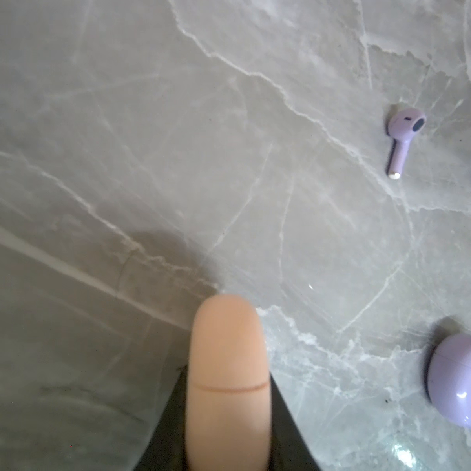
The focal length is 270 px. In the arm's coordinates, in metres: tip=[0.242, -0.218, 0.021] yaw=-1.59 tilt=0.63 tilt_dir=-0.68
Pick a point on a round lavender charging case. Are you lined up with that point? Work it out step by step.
Round lavender charging case: at (464, 376)
Where the gripper would land if it went straight down: (212, 368)
Error right in the picture ≈ 0.143 m
Error up in the picture ≈ -0.023 m
Picture right, in the arm's axes = (cos(yaw), sin(yaw)) = (cos(-1.59), sin(-1.59)) = (-0.019, -1.000)
Picture up, in the arm's axes = (-sin(yaw), cos(yaw)) = (1.000, -0.019)
Move = error right × picture right + error up × picture up = 0.143 × (-0.019, -1.000) + (-0.023) × (1.000, -0.019) = (-0.026, -0.143) m
Goal = tip + move = (0.242, -0.218) + (-0.026, -0.143) = (0.216, -0.361) m
Distance to move = √((-0.026)² + (-0.143)²) = 0.145 m
Lined up (within 0.02 m)? 0.145 ≥ 0.02, so no
